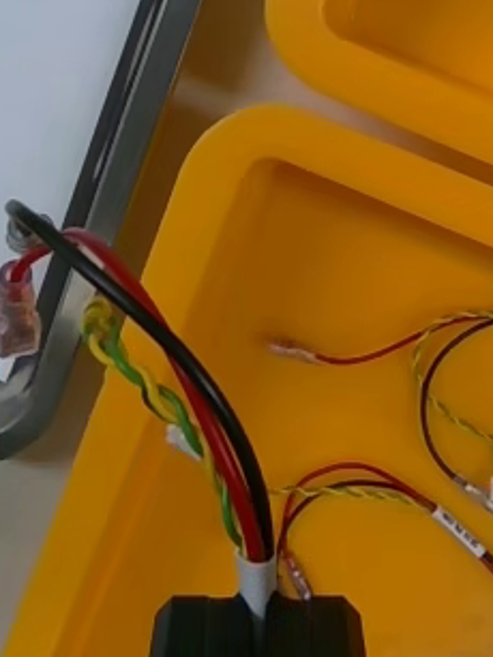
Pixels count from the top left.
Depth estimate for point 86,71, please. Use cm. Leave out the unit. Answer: 28.5
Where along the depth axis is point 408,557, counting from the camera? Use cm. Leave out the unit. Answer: 32.0
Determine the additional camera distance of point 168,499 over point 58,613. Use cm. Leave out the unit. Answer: 5.5
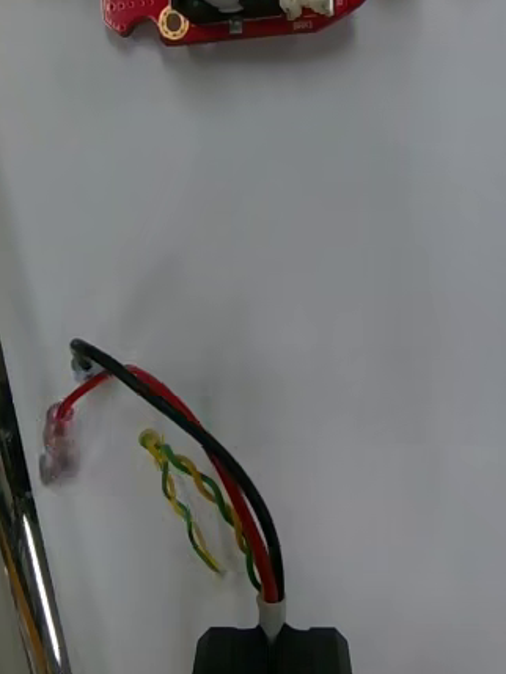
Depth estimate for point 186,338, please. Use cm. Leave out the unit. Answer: 13.5
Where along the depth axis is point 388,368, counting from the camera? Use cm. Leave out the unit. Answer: 13.0
